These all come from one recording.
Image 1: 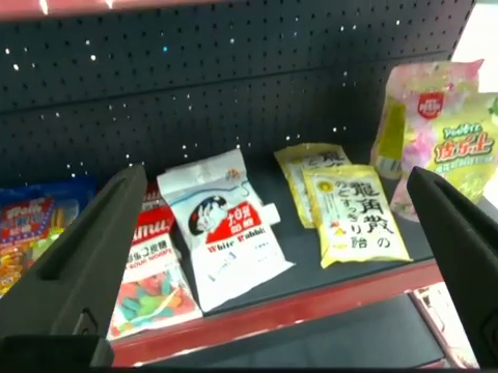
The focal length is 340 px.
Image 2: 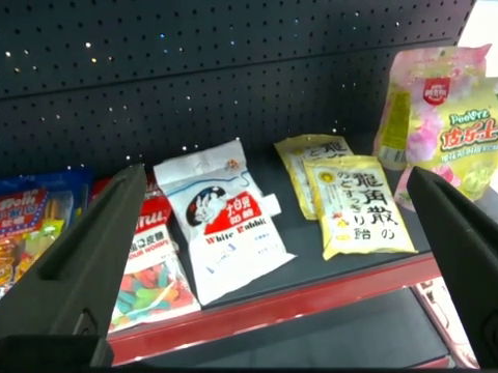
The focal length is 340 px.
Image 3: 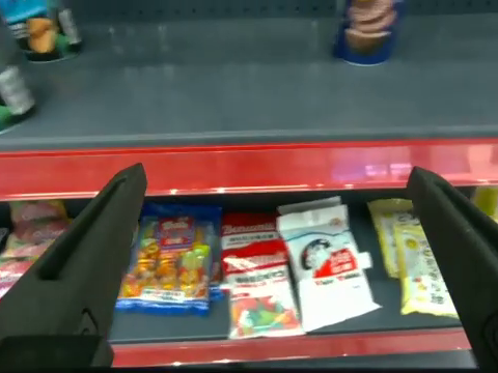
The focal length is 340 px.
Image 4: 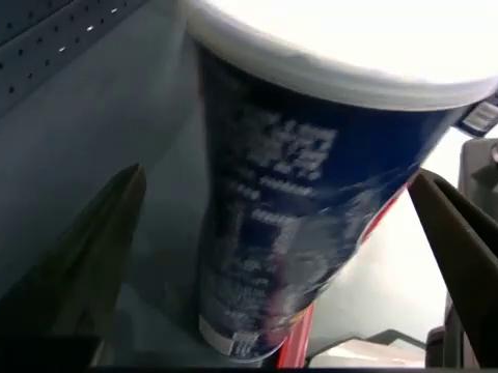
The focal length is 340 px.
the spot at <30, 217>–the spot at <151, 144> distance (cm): 11
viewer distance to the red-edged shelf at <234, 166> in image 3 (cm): 28
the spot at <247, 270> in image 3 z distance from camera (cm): 62
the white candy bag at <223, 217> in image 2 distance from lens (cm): 48
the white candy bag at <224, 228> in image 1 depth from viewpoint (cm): 50
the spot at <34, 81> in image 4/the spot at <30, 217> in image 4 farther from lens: spot at <34, 81> in image 4
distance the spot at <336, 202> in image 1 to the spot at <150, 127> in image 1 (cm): 33
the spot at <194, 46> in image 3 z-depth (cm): 42
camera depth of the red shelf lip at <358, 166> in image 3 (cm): 28
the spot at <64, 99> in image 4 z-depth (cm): 35
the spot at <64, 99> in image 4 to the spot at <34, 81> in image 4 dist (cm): 4
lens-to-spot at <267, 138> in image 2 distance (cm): 64
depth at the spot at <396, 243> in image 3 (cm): 67
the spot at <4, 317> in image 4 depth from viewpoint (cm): 7
